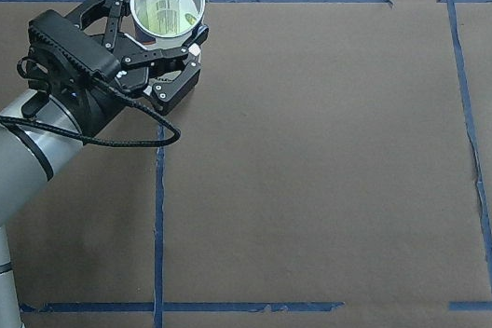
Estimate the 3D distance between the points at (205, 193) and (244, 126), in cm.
10.0
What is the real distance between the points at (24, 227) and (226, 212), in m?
0.246
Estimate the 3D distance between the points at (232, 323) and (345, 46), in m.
0.384
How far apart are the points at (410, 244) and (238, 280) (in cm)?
21.4
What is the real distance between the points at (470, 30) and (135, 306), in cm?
57.1
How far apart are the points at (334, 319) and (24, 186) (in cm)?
41.6
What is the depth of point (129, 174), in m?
0.812
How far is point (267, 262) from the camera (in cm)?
77.4
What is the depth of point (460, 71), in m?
0.862
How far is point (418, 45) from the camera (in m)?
0.878
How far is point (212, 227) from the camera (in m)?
0.789
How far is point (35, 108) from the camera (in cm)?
56.7
